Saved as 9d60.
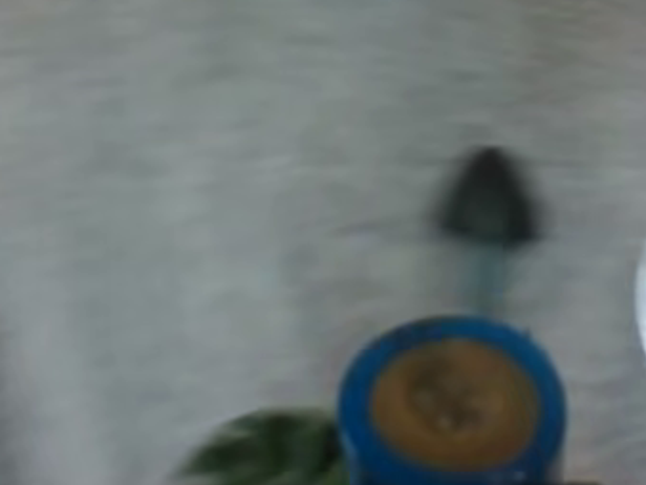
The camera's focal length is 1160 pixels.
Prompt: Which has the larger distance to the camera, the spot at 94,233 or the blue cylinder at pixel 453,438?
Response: The spot at 94,233

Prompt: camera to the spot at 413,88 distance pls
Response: 209 mm

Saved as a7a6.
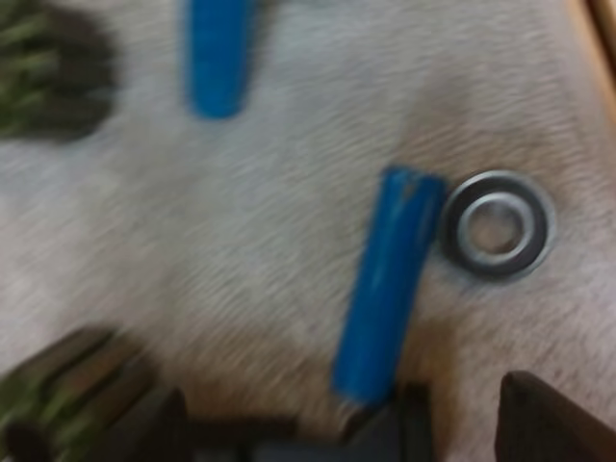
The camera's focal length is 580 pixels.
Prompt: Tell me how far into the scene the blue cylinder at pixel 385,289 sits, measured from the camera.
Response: 158 mm

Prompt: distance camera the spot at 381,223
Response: 156 mm

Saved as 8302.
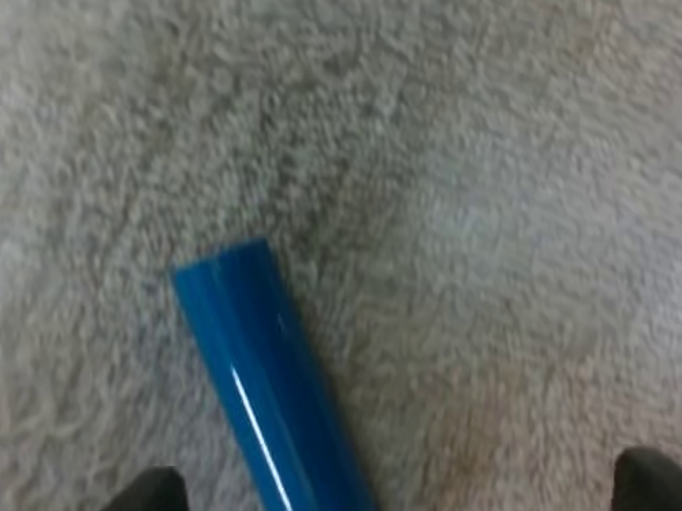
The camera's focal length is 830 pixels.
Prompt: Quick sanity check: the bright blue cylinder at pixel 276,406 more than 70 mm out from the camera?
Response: Yes

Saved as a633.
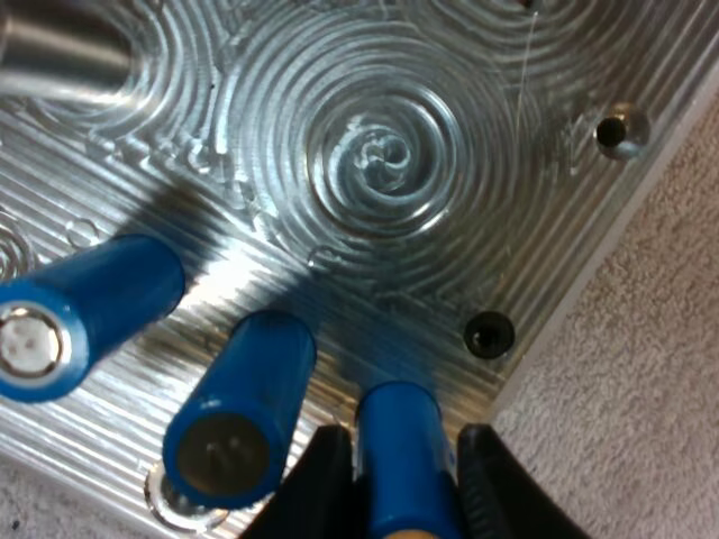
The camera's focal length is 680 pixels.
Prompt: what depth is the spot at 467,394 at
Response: 145 mm

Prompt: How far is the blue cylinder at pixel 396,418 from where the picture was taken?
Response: 122 mm

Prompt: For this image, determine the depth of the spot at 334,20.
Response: 128 mm

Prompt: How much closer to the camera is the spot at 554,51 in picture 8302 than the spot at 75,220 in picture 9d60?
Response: 65 mm

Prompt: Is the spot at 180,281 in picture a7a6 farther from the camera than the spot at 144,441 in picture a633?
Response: Yes

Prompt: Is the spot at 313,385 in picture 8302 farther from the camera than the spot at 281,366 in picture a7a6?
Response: No

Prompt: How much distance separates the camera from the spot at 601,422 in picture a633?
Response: 207 mm

